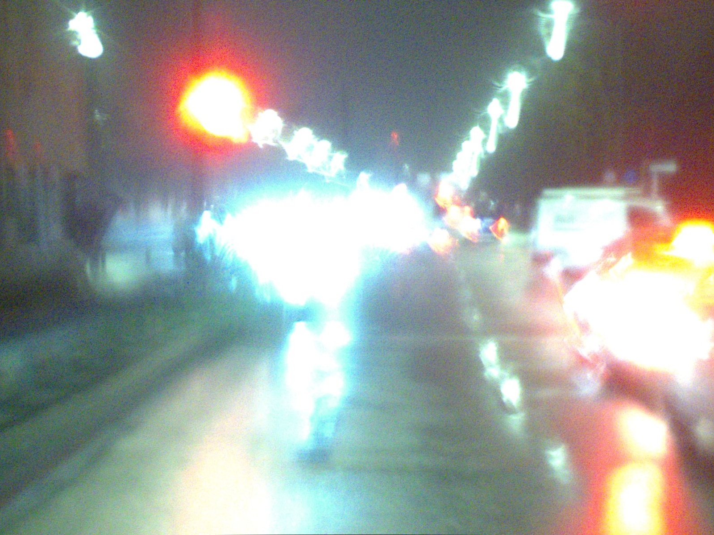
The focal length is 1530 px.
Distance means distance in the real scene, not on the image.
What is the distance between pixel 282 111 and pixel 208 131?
37.3 m

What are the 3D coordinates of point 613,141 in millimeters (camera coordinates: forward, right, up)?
(66867, 11203, 5444)

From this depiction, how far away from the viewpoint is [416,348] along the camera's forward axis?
1742 centimetres

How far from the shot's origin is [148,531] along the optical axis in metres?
7.55

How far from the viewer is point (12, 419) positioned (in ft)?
34.6

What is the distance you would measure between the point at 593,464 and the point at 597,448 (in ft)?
2.52

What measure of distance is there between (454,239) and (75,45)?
45.4m

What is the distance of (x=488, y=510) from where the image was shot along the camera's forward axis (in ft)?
26.8

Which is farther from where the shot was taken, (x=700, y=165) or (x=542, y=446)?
(x=700, y=165)

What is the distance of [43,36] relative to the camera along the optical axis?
1493 cm

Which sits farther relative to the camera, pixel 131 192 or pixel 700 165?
pixel 700 165

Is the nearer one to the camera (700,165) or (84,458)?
(84,458)

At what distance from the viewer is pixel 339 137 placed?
5680 centimetres

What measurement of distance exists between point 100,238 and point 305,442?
23.1 feet

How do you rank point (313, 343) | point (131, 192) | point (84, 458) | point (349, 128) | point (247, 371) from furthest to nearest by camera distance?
point (349, 128) > point (313, 343) > point (131, 192) > point (247, 371) > point (84, 458)

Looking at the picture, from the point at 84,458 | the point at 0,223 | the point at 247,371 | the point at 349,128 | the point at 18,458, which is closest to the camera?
the point at 18,458

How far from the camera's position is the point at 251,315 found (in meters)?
20.7

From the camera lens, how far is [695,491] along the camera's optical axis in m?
8.63

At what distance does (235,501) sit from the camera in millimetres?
8337

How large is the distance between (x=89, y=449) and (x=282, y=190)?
47.0 m

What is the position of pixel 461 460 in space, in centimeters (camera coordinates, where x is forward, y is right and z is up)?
(976, 67, -123)

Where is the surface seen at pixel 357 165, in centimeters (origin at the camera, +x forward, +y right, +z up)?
(5705, 1, 380)

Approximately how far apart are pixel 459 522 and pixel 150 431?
3.84 metres
